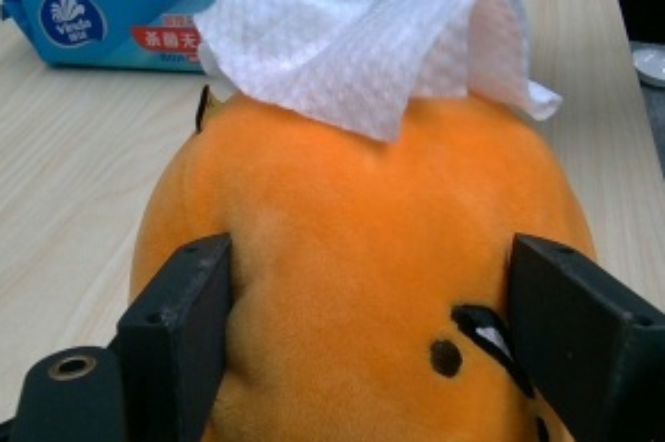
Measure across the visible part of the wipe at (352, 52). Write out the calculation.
Physical size ≈ 8.3 cm
Endpoints: (202, 41), (526, 65)
Apparent size = √((526 − 202)² + (65 − 41)²) = 325 px
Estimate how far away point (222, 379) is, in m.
0.086
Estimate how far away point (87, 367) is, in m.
0.064
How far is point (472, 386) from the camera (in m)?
0.083
